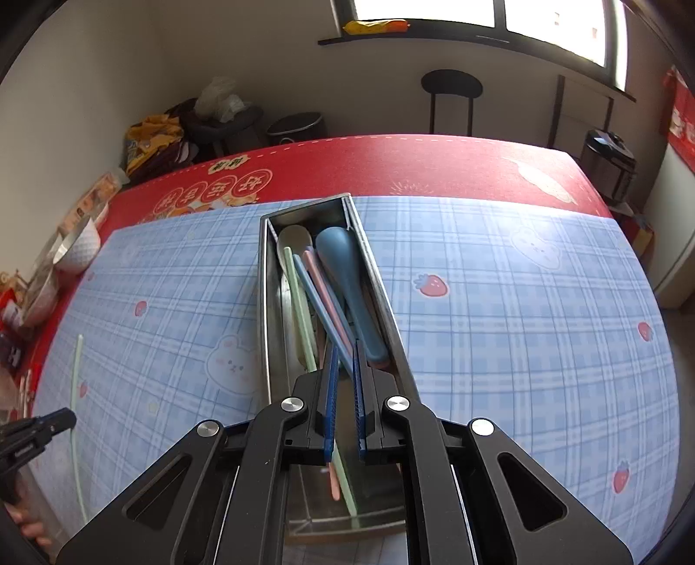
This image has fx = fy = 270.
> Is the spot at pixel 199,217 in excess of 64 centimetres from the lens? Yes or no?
no
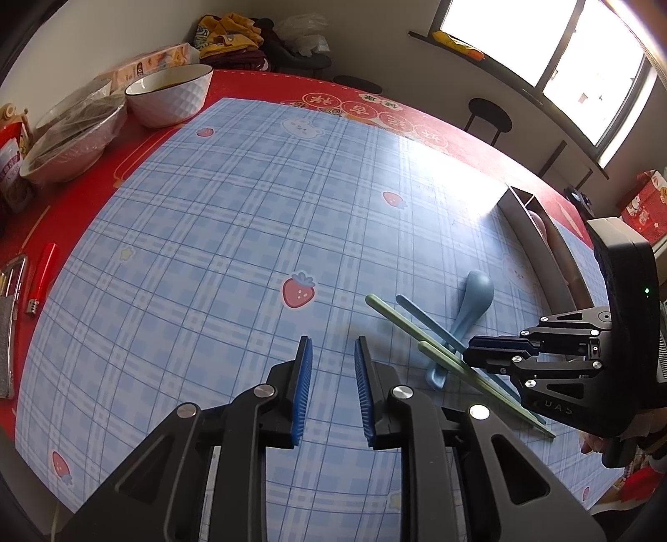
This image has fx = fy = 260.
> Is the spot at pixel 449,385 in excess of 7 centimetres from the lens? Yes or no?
yes
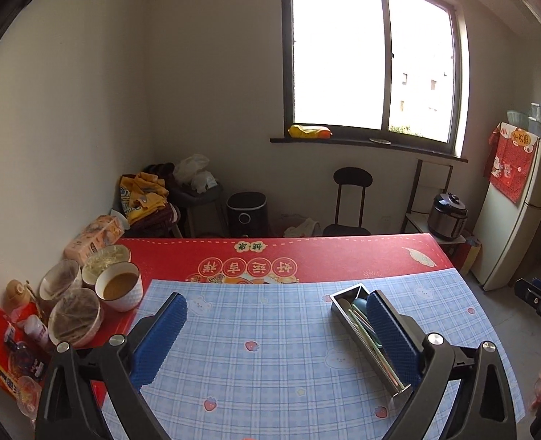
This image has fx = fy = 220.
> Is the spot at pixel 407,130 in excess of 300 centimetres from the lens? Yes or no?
no
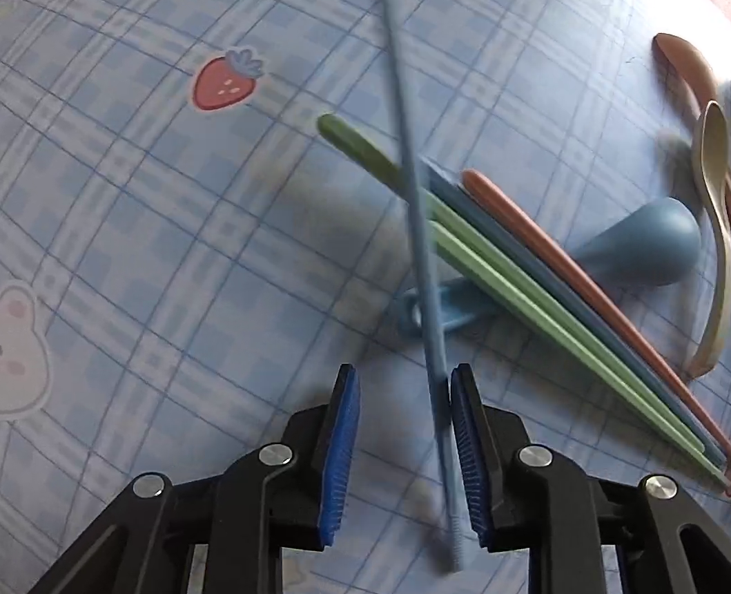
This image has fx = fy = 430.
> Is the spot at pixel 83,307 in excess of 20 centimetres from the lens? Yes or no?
no
